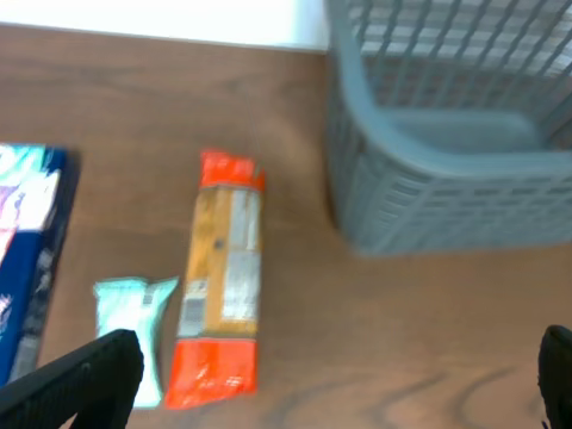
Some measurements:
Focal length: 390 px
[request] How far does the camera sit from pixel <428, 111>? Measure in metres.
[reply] Approx. 0.58 m
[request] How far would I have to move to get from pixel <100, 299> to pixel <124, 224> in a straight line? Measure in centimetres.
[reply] Approx. 11 cm
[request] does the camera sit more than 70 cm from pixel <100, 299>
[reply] No
